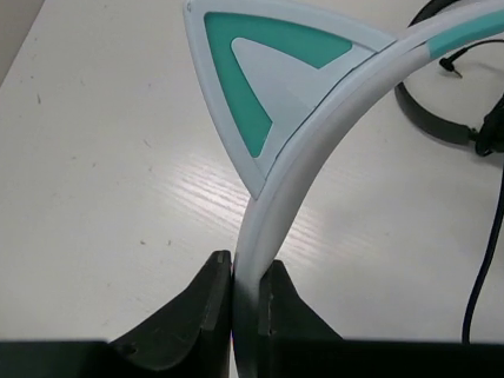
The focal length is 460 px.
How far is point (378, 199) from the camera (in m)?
0.396
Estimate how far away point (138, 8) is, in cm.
45.6
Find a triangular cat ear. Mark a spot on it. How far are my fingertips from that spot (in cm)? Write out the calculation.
Where the fingertips would meet: at (248, 265), depth ≈ 14.9 cm
Triangular cat ear: at (271, 57), depth ≈ 11.9 cm
Ahead = object depth - fingertip depth = 11.9 - 14.9 = -3.0 cm
Right of the fingertips ≈ 0.7 cm
Down from the fingertips ≈ -5.7 cm
Distance = sqrt(ahead^2 + right^2 + down^2) = sqrt((-3.0)^2 + 0.7^2 + (-5.7)^2) = 6.5 cm
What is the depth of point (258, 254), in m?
0.130
